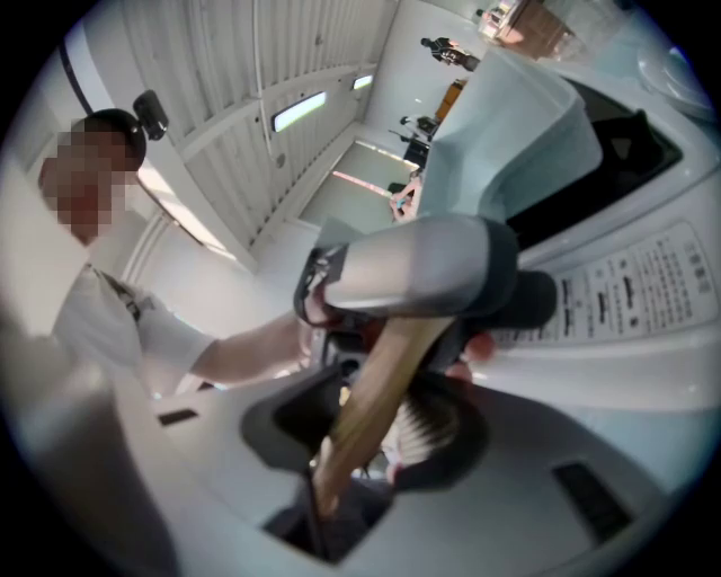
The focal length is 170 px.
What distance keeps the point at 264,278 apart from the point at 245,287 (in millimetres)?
353

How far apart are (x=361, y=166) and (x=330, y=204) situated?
1.656 meters

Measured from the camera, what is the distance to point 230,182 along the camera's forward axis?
149.0 centimetres

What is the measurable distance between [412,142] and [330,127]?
1987 mm

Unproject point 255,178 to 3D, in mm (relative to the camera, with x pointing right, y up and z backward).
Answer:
(-1533, 1442, -1877)

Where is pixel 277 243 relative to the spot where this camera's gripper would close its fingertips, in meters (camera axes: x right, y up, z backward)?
(-1.559, 0.744, -2.655)

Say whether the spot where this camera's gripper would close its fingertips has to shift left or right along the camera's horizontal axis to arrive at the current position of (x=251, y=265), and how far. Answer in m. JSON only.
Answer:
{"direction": "left", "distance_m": 1.766}

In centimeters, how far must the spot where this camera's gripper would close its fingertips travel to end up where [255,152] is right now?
266.6

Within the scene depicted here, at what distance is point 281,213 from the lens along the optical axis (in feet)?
9.344

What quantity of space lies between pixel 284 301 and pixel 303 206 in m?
1.971

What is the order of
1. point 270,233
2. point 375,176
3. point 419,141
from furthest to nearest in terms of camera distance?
point 375,176 → point 419,141 → point 270,233

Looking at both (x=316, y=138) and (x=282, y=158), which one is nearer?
(x=282, y=158)

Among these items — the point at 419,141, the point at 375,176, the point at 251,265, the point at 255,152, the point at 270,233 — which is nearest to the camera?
the point at 255,152

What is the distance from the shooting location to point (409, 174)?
4375 millimetres

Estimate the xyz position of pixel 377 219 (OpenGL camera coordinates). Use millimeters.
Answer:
(257, 1405, -3590)

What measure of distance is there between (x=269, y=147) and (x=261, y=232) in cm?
148.8

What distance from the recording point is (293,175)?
2.831m

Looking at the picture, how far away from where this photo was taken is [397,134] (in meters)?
4.336

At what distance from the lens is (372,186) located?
12.691 feet

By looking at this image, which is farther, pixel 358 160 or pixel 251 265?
pixel 358 160

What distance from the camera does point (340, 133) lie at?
3.904m

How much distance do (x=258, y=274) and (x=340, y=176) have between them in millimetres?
2968

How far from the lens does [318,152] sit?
331.0cm

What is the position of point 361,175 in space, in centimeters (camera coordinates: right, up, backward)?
(-13.3, 274.2, -388.9)

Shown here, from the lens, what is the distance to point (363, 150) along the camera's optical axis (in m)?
4.221

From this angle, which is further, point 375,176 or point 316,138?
point 375,176
